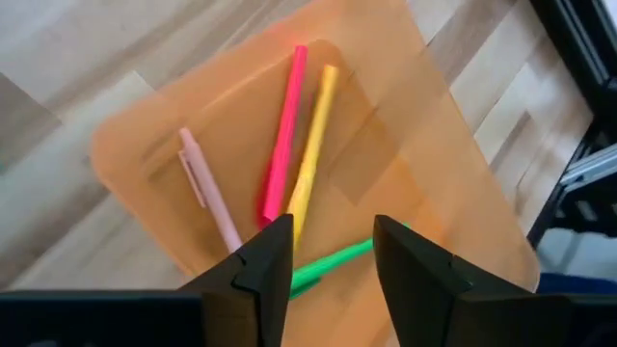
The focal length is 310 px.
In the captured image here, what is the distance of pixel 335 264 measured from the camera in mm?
229

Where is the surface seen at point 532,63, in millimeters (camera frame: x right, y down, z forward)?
(250, -127, 348)

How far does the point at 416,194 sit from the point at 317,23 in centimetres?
16.3

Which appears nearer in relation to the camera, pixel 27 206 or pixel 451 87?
pixel 27 206

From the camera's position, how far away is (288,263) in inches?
3.56

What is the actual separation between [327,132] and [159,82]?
11.9 centimetres

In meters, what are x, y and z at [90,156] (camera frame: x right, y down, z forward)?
(-0.128, -0.011, 0.179)

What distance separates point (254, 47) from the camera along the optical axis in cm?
21.9

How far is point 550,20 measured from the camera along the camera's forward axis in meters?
0.348

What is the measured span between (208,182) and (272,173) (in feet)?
0.139

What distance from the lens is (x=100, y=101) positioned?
0.594 feet

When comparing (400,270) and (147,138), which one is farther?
(147,138)

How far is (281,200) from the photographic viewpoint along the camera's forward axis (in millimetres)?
219

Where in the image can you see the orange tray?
(435,125)

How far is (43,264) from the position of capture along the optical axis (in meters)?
0.170

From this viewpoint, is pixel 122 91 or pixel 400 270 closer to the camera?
pixel 400 270

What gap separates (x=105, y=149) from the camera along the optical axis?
7.15 inches

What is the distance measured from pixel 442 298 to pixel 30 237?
20.7 cm
